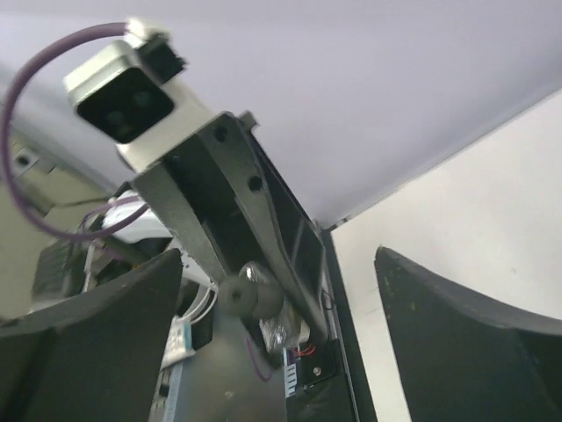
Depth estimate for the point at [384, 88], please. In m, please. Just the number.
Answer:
0.687
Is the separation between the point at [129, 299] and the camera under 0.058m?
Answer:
Nope
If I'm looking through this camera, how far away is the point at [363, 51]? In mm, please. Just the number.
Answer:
640
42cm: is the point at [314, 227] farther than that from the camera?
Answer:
Yep
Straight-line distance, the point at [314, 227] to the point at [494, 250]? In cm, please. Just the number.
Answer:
41.6
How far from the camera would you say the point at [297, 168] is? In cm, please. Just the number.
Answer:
80.1
